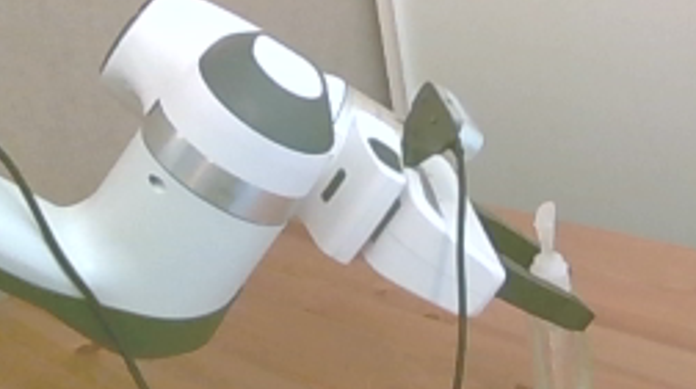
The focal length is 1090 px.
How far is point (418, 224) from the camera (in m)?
0.623
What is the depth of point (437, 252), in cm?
62.5
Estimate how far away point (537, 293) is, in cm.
70.9
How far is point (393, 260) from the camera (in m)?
0.626
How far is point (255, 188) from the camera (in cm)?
55.9
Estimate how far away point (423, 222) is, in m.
0.623
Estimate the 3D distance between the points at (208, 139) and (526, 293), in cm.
25.7
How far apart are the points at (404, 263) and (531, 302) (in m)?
0.123
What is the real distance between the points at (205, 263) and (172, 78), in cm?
9.9
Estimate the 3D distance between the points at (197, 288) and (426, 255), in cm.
13.0
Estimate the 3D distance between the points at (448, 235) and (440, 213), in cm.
4.4
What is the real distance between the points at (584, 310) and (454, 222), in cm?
12.3
